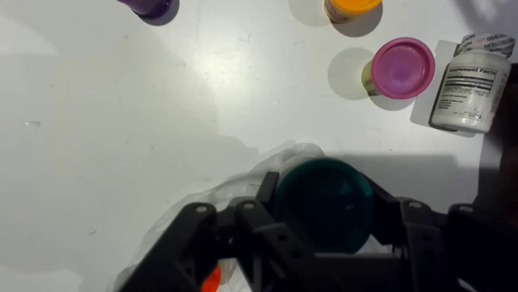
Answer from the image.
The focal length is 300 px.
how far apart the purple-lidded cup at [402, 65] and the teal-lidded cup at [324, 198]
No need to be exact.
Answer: About 6 inches
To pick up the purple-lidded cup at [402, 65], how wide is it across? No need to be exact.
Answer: About 2 inches
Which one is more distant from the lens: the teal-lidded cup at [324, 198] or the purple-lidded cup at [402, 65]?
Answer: The purple-lidded cup
